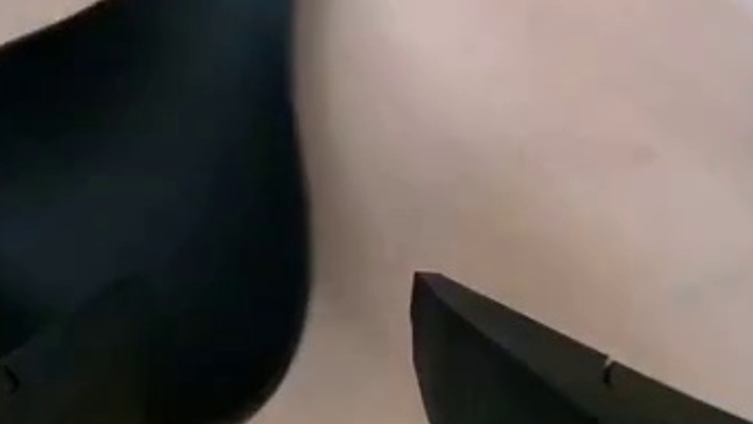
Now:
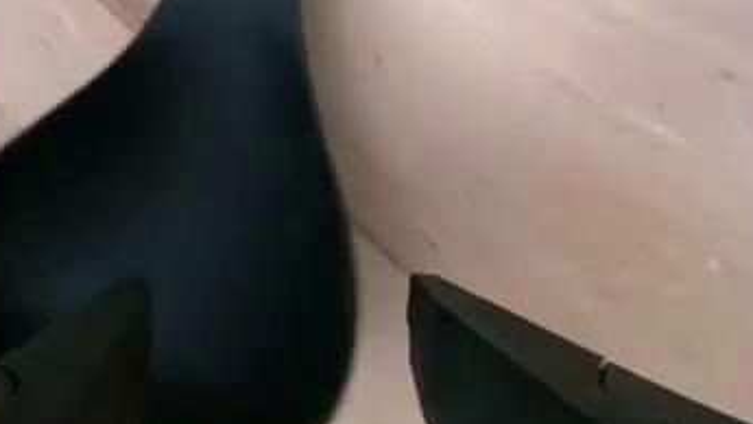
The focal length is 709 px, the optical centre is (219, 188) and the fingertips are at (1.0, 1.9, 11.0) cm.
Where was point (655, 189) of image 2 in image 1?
[565, 238]
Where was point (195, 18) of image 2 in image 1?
out of view
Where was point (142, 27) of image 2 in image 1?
out of view
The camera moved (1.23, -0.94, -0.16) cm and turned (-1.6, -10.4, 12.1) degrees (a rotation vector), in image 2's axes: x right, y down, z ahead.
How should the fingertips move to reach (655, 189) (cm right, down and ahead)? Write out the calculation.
Match in image 1: (565, 238)
Lens distortion: small
Without the rotation = (565, 238) rotated by (1.6, 10.4, -12.1) degrees = (742, 126)
Disparity in x = 742 − 655 = 87 px
Pixels from centre = 742 − 219 = 523 px
Depth = (focal length × move right − pixels from centre × move ahead) ÷ disparity = (709 × 1.23 − 523 × (-0.16)) ÷ 87 = (872.07 − (-83.68)) ÷ 87 = 955.75 ÷ 87 = 11.0 cm
Right of the camera = (x − centre x) × depth ÷ focal length = (655 − 219) × 11.0 ÷ 709 = 6.8 cm
Down from the camera = (y − centre y) × depth ÷ focal length = (189 − 188) × 11.0 ÷ 709 = 0.0 cm
Offset = (right, down, depth) − fingertips = (6.8, 0.0, 11.0) − (1.0, 1.9, 11.0) = (5.8, -1.9, 0.0) cm
Between the fingers? no
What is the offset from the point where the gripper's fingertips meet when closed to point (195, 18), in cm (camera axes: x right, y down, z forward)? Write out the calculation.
Match in image 1: out of view, so can't triangulate
Estimated depth ≈ 14.2 cm
Right of the camera = (x − centre x) × depth ÷ focal length = (195 − 219) × 14.2 ÷ 709 = -0.5 cm
Down from the camera = (y − centre y) × depth ÷ focal length = (18 − 188) × 14.2 ÷ 709 = -3.4 cm
Offset = (right, down, depth) − fingertips = (-0.5, -3.4, 14.2) − (1.0, 1.9, 11.0) = (-1.5, -5.3, 3.2) cm
Between the fingers? no
